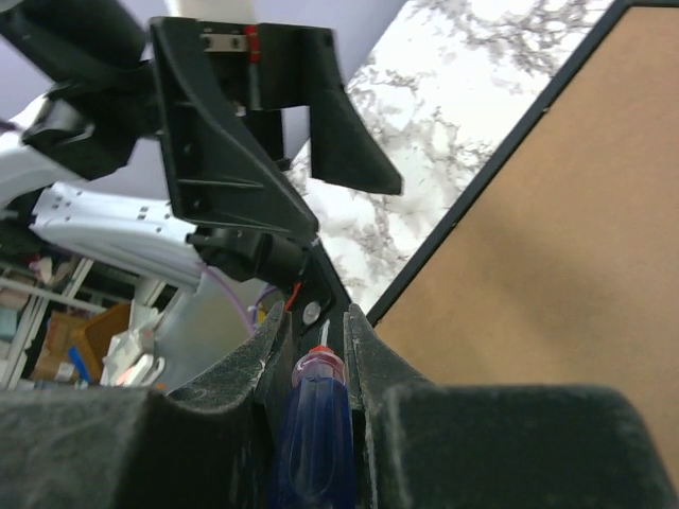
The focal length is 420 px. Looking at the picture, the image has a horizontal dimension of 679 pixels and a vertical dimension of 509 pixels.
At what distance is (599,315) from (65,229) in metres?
0.539

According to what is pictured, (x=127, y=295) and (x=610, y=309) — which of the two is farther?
(x=127, y=295)

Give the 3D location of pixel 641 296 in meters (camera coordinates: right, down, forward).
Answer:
(0.179, 0.023, 0.246)

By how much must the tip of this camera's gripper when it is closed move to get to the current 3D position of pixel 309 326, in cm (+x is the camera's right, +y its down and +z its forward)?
(-3.4, 6.2, 34.4)

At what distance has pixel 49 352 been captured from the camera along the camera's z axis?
2.134m

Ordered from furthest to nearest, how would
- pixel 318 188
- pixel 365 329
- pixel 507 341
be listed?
pixel 318 188 → pixel 507 341 → pixel 365 329

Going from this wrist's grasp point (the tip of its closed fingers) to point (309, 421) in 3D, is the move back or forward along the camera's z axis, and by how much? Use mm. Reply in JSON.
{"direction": "back", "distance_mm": 59}

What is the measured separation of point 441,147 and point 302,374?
386 mm

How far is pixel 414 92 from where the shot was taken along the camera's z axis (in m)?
0.525

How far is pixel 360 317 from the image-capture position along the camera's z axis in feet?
0.416

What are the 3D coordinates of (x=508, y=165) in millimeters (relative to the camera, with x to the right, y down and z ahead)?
(143, -79, 357)

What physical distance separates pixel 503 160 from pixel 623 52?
0.114 m

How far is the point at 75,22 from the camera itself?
22.3 centimetres

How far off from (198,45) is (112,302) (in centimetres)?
259.9

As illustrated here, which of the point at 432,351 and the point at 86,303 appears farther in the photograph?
the point at 86,303

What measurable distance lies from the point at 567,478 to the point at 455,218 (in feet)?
1.182

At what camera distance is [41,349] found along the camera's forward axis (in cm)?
215.9

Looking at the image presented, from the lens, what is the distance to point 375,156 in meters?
0.268

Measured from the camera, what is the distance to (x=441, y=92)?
0.482 m

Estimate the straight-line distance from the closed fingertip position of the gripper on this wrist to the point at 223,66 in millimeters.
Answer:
173

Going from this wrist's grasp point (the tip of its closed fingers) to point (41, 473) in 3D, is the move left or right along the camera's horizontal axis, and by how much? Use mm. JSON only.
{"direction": "left", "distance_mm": 16}

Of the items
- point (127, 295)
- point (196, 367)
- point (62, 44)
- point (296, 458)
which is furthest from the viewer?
point (127, 295)

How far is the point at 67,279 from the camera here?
228.7 centimetres

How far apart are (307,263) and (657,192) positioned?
377mm

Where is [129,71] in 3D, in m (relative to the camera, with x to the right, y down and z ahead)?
(-0.129, -0.113, 0.249)

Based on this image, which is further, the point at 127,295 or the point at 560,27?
the point at 127,295

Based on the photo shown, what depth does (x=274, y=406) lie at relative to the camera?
7.5cm
